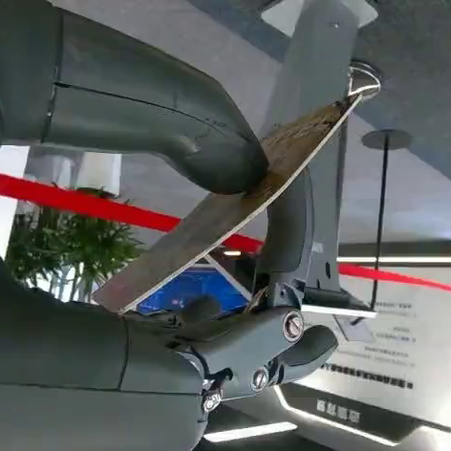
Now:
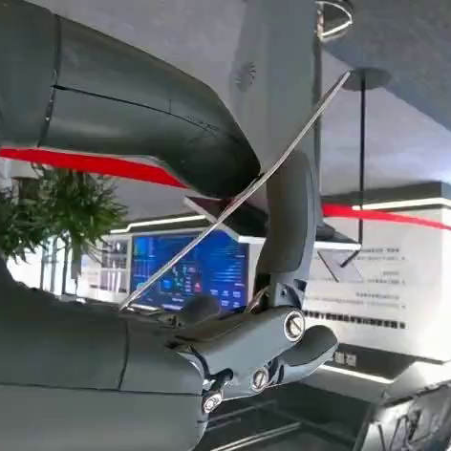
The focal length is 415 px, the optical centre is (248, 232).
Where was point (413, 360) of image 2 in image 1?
[419, 424]
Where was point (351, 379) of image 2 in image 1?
[355, 438]
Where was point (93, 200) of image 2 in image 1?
[110, 233]
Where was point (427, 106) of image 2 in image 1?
[448, 169]
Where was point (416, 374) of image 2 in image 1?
[422, 441]
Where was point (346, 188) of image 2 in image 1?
[363, 240]
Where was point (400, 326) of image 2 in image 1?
[408, 385]
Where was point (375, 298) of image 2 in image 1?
[384, 354]
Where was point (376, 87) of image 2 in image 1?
[399, 148]
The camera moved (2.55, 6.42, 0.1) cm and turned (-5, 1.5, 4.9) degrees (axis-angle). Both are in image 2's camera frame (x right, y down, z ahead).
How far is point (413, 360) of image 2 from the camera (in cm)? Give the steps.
In image 1: (419, 424)
Lens distortion: small
Corrected for the turn = (419, 424) rotated by (5, -1.5, -4.9) degrees = (414, 366)
Disparity in y = 366 - 360 = 6 px, too small to triangulate
Estimated depth ≈ 429.7 cm
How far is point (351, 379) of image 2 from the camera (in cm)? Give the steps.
In image 1: (355, 438)
Lens distortion: small
Corrected for the turn = (355, 438) rotated by (5, -1.5, -4.9) degrees = (355, 385)
Disparity in y = 385 - 379 = 6 px, too small to triangulate
Estimated depth ≈ 472.3 cm
